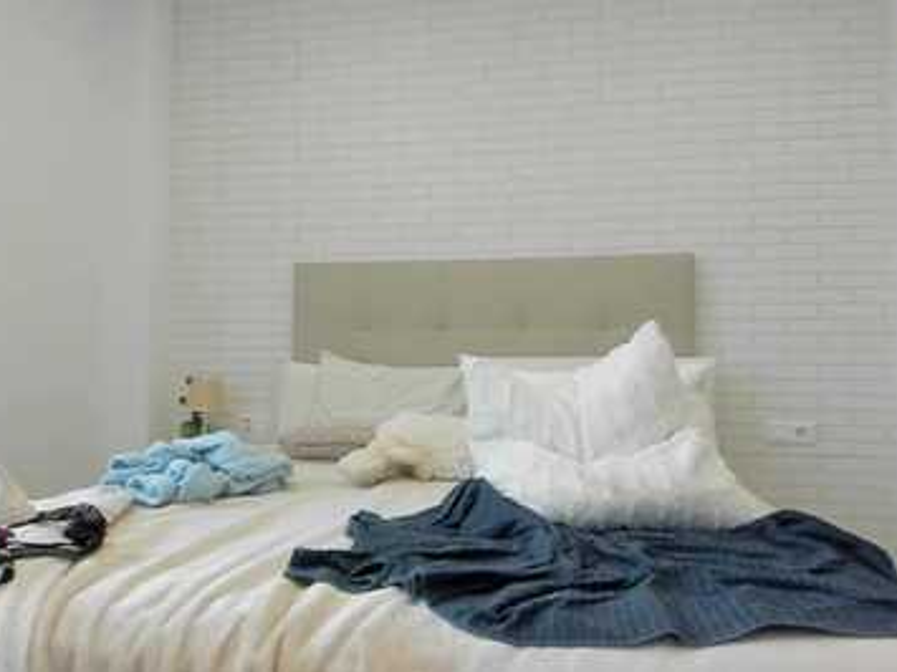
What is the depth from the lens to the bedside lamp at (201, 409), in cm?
344.9
